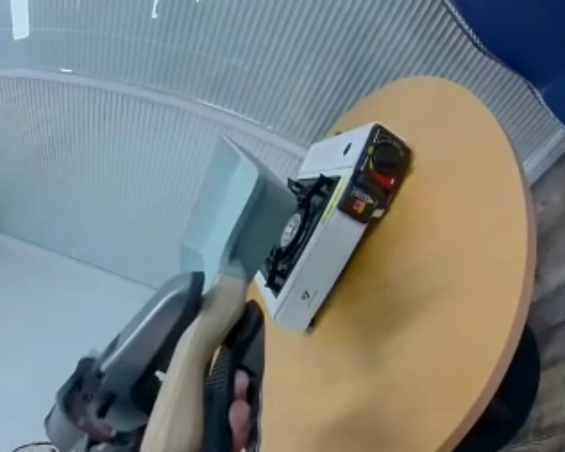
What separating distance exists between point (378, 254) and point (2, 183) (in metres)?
1.65

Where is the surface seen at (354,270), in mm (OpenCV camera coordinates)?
(112, 64, 438)

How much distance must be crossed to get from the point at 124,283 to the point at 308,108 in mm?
1340

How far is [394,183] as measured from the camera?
1.399 feet

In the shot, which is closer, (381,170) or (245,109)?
(381,170)

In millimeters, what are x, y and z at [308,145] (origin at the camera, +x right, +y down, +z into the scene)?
(91, -263, 968)

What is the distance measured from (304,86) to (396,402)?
2.729ft

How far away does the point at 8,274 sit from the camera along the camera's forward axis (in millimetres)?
1126

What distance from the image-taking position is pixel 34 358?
0.89 m

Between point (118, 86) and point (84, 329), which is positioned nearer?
point (118, 86)

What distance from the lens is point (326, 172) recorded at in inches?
19.85

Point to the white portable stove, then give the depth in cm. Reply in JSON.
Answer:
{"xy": [338, 217], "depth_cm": 42.1}

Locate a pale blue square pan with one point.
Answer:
(240, 217)

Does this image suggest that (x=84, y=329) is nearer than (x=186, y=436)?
No

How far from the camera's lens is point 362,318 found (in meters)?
0.37

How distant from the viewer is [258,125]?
3.030 feet

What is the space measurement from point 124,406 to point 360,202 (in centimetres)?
38.5

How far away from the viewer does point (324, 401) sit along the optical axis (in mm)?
329

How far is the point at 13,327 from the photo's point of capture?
93.1 cm
